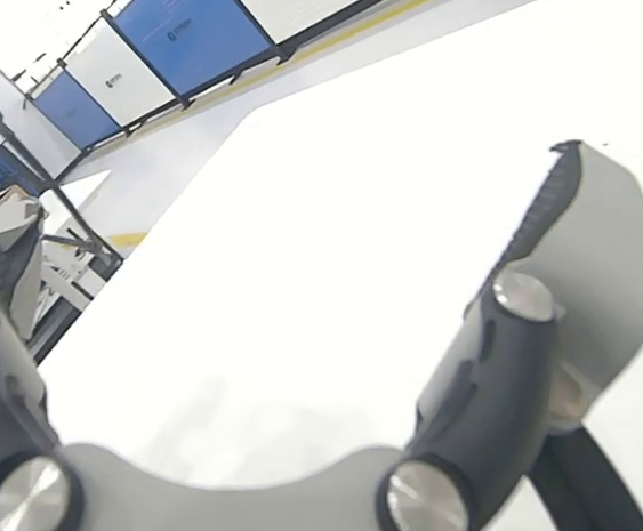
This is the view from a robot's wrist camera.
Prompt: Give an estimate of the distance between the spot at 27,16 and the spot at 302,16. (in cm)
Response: Roughly 386.0 cm.

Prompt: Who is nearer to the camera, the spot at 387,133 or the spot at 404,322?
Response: The spot at 404,322.

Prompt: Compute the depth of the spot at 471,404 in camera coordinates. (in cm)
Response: Roughly 7.6 cm.

